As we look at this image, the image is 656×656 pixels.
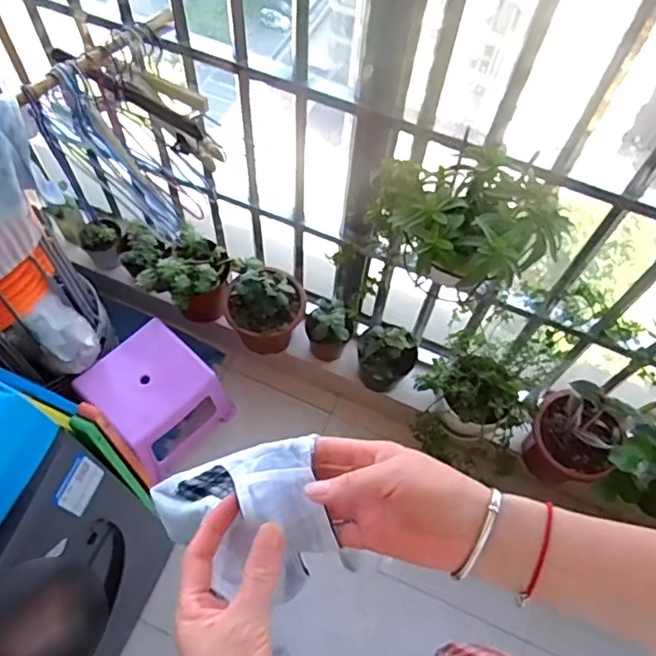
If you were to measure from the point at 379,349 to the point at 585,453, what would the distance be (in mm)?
476

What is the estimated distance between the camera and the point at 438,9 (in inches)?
29.08

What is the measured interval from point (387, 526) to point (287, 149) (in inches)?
32.01

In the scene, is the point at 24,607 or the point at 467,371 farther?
the point at 467,371

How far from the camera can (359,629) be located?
3.930 feet

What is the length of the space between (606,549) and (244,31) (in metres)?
0.817

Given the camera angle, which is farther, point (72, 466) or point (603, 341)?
point (603, 341)

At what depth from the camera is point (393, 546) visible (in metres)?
0.385

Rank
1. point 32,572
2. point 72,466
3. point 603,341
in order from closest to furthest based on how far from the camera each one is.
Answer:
point 72,466 < point 32,572 < point 603,341

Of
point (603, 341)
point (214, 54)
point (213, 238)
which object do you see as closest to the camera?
point (214, 54)

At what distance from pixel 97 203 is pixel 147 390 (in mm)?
557

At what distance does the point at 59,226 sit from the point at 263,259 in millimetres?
599

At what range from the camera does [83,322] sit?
1187 mm

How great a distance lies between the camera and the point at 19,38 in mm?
1094

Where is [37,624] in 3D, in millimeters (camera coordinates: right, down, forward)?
(-441, 449, 867)

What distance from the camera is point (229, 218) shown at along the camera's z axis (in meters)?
1.309

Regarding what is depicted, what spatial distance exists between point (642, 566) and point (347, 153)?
0.812m

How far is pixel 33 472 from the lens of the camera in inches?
24.02

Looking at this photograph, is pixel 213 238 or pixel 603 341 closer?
pixel 603 341

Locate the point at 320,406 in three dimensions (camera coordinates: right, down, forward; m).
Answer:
(-0.018, 0.206, 1.503)

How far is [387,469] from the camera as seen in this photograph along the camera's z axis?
362mm

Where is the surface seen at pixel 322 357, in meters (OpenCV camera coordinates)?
(-0.013, 0.073, 1.425)

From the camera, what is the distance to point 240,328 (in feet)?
4.248
